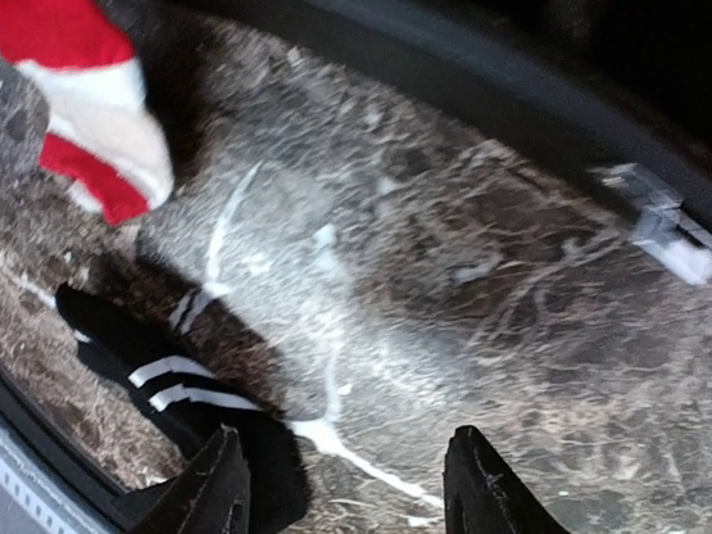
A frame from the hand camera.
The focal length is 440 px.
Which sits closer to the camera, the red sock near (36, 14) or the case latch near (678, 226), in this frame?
the case latch
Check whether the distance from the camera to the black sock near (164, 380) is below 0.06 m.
no
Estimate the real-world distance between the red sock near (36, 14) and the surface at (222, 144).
~0.074 m
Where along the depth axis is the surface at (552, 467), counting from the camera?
~0.145 m
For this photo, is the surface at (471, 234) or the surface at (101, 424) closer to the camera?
the surface at (471, 234)
